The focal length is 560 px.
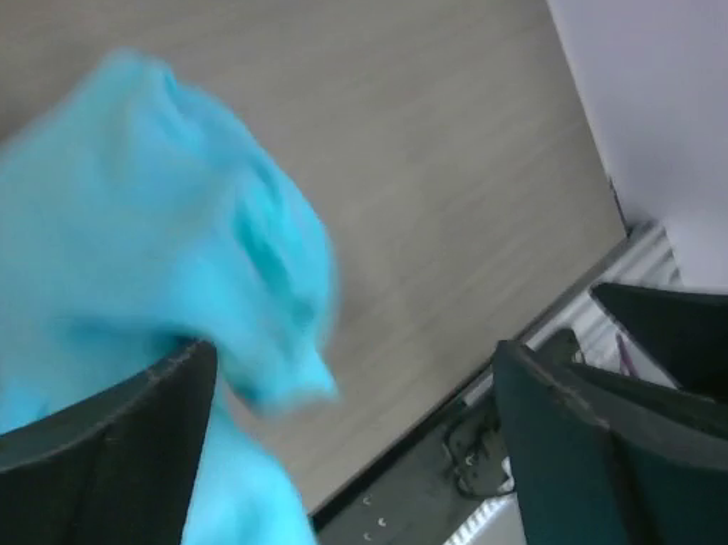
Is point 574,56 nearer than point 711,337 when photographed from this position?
No

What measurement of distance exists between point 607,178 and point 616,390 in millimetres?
503

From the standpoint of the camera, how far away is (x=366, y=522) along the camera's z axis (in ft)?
1.646

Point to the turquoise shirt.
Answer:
(130, 217)

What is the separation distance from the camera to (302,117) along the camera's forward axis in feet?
1.530

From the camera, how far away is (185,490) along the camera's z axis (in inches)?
4.74

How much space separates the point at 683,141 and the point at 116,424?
0.683m

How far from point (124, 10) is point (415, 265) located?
0.310 metres

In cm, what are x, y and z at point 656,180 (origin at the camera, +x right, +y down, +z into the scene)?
(35.4, -11.2, 66.9)

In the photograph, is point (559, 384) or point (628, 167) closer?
point (559, 384)

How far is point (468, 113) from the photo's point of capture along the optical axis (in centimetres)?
55.4

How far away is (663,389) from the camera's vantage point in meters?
0.243

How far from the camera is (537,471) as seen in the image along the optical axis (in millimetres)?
110

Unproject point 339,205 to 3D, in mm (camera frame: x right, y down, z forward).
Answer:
(-21, -58, 484)

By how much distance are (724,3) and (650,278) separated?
321 mm

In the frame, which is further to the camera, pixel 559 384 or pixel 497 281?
pixel 497 281

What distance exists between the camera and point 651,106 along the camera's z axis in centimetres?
61.8

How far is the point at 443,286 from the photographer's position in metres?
0.541
